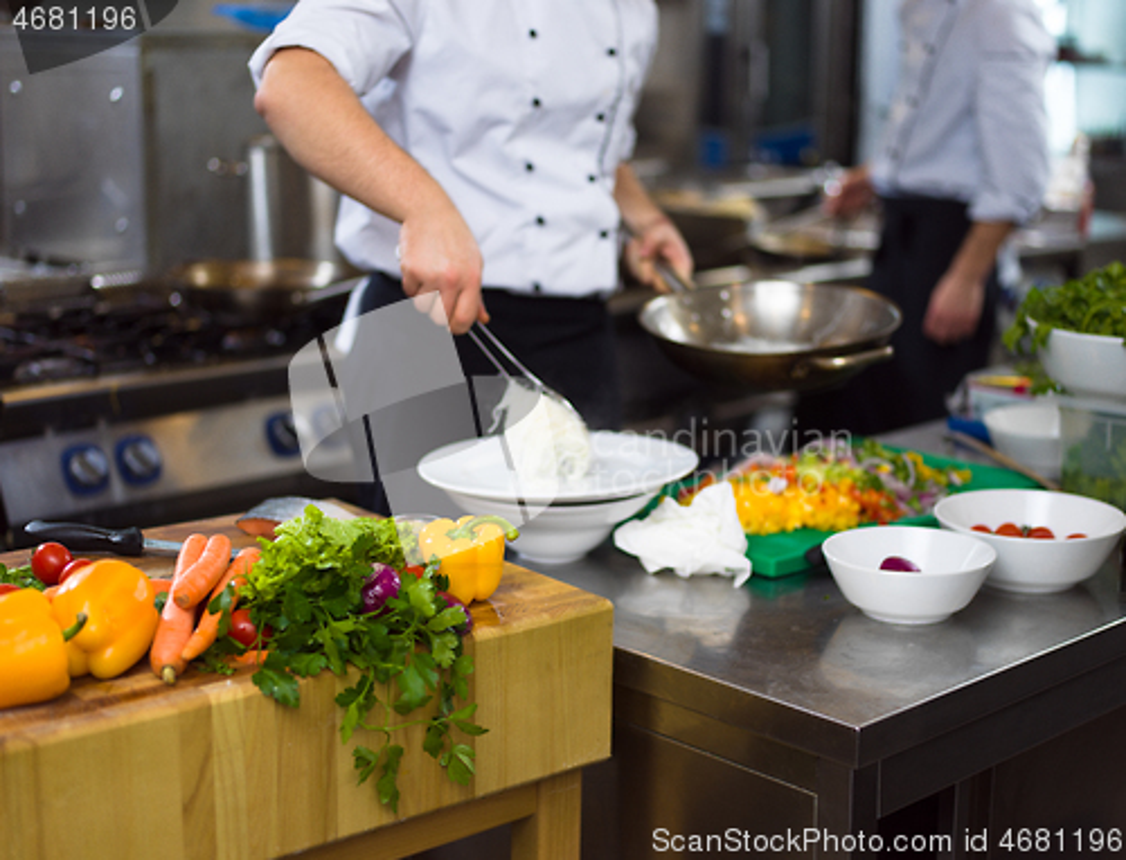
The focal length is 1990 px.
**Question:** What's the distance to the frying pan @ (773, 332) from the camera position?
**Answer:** Its depth is about 8.1 feet.

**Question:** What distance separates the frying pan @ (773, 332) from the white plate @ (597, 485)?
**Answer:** Somewhere around 1.6 feet.

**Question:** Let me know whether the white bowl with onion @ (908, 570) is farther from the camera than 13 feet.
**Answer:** No.

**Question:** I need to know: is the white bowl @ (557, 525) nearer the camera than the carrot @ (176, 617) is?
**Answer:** No.

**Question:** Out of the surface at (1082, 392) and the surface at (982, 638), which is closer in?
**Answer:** I'd say the surface at (982, 638).

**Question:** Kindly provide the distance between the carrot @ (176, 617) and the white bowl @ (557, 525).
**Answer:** Just about 1.7 feet.

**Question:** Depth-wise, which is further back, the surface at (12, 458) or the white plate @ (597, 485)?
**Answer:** The surface at (12, 458) lies farther out.

